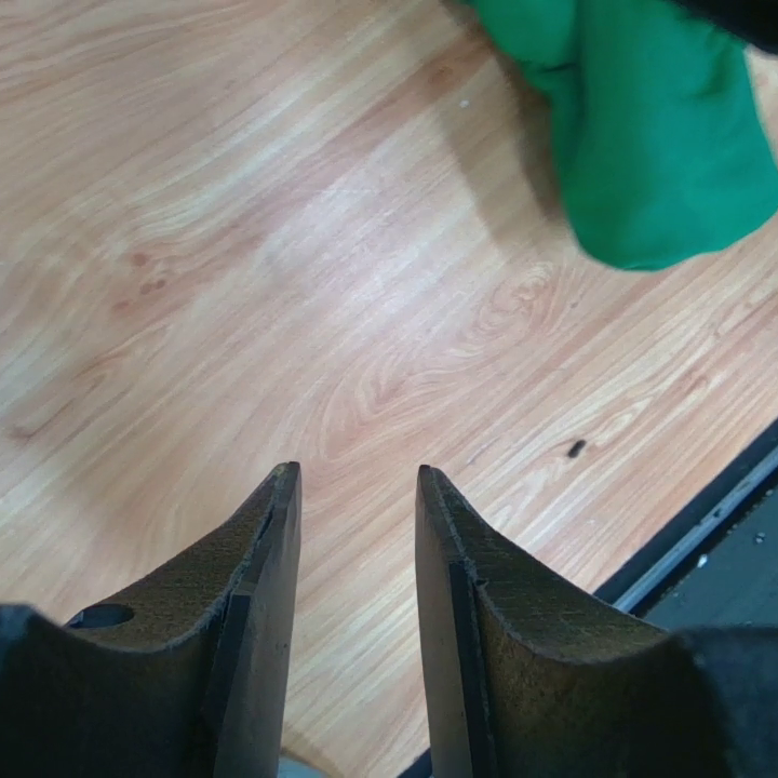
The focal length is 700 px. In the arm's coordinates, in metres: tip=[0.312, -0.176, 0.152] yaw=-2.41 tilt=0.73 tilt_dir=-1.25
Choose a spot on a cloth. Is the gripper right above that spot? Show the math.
Cloth: at (672, 185)
Spot straight below the gripper: (239, 369)
Gap right in the picture ≈ 0.149 m
Gap up in the picture ≈ 0.072 m
Picture right, in the arm's axes = (cos(yaw), sin(yaw)) = (cos(-2.41), sin(-2.41)) = (-0.744, -0.668)
Picture up, in the arm's axes = (-sin(yaw), cos(yaw)) = (0.668, -0.744)
Move = gap right × picture right + gap up × picture up = 0.149 × (-0.744, -0.668) + 0.072 × (0.668, -0.744) = (-0.063, -0.153) m
New position = tip + move = (0.312, -0.176) + (-0.063, -0.153) = (0.249, -0.329) m
Distance to move = √((-0.063)² + (-0.153)²) = 0.165 m
Lined up (within 0.02 m)? 0.165 ≥ 0.02, so no
